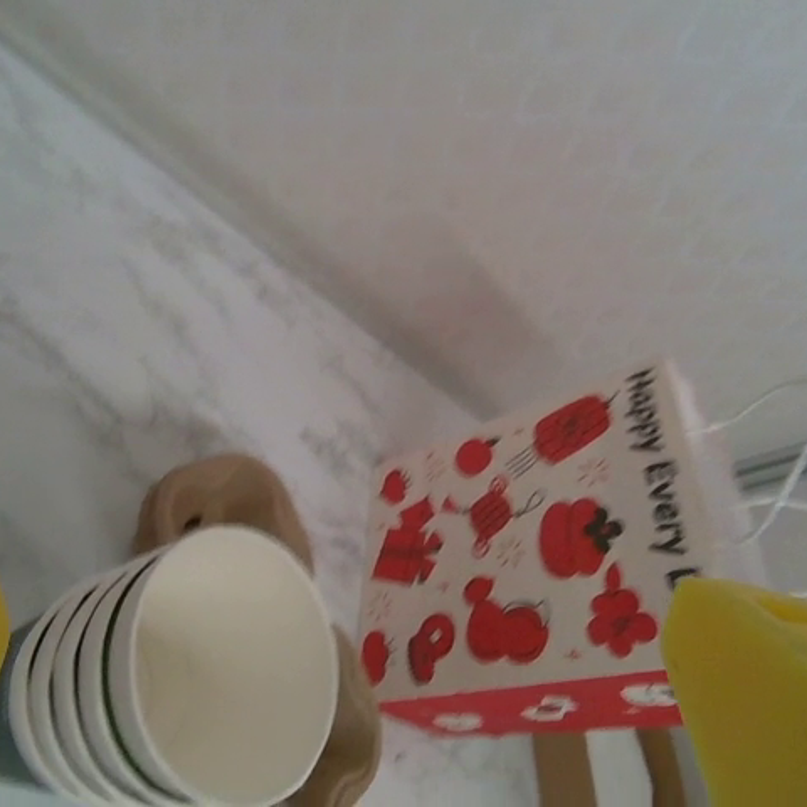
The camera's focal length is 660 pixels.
**Judging by depth from the camera, is the paper cup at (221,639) farther or closer than the brown moulded-pulp two-cup carrier?**
closer

**Can you say whether the gripper must move left to come in line with the brown moulded-pulp two-cup carrier, which is not moving?**
yes

**Is rightward gripper motion going to take it away from the paper cup?**
yes

**In the camera frame, which vertical direction should the end effector take to avoid the paper cup: down or up?**
up

**From the brown moulded-pulp two-cup carrier, which vertical direction in the image leads to the paper cup? Say up or down.**
down

